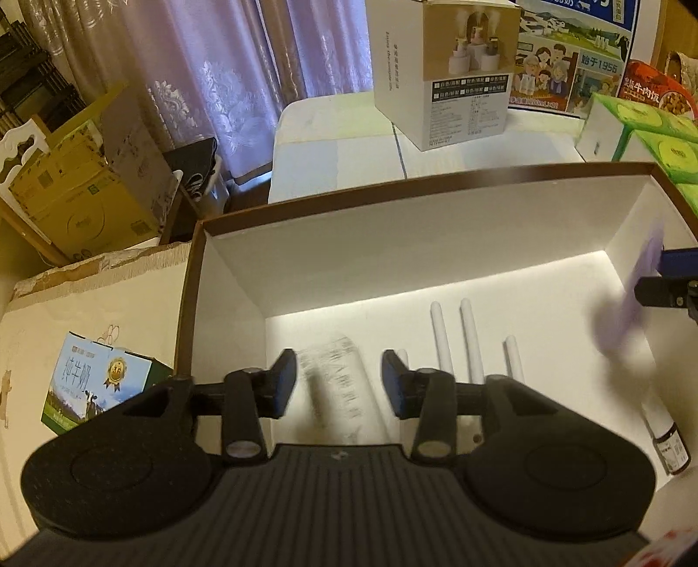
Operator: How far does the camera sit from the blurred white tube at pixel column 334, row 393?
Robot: Its depth is about 0.197 m.
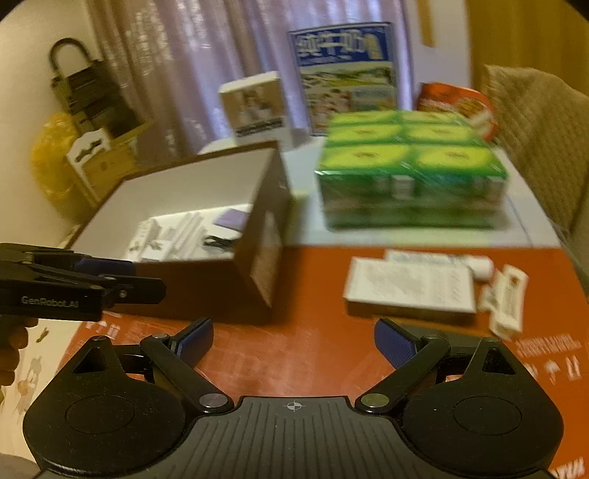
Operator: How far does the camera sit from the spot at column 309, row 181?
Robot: Its depth is about 0.513 m.
